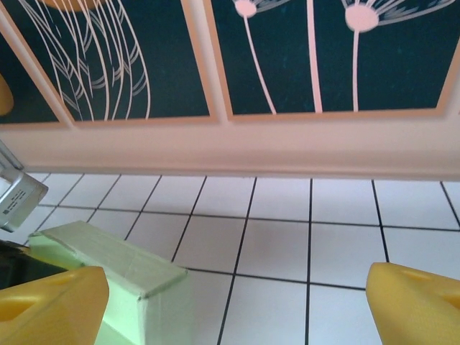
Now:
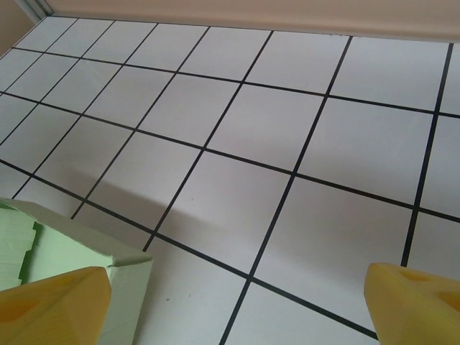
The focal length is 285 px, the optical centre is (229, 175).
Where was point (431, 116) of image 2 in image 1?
[308, 223]
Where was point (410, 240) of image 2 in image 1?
[308, 303]
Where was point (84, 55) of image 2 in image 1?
[60, 203]
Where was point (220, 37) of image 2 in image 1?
[170, 183]
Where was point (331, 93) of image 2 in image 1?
[250, 215]
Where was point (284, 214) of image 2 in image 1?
[232, 303]
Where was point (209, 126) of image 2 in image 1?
[172, 249]
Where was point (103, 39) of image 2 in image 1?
[76, 189]
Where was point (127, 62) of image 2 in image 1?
[100, 206]
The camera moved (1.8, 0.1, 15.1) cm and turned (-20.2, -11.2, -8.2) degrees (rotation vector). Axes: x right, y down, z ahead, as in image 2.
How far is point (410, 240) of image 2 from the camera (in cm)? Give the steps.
In image 1: (308, 303)
Lens distortion: small
Without the rotation = (308, 303) rotated by (20.2, 11.2, 8.2) degrees = (349, 213)
Shift in x = 349 - 410 = -61 px
Pixels from centre = 349 - 229 = 120 px
Depth = (focal length × move right - pixels from centre × move ahead) / shift = (285 × 1.8 - 120 × 15.1) / (-61) = (513 - 1812) / (-61) = -1299 / (-61) = 21.3 cm
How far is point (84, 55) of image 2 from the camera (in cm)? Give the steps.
In image 1: (60, 203)
Lens distortion: small
Without the rotation = (60, 203) rotated by (20.2, 11.2, 8.2) degrees = (128, 83)
Shift in x = 128 - 84 = 44 px
Pixels from centre = 128 - 229 = -101 px
Depth = (focal length × move right - pixels from centre × move ahead) / shift = (285 × 1.8 - (-101) × 15.1) / 44 = (513 - (-1525.1)) / 44 = 2038.1 / 44 = 46.3 cm
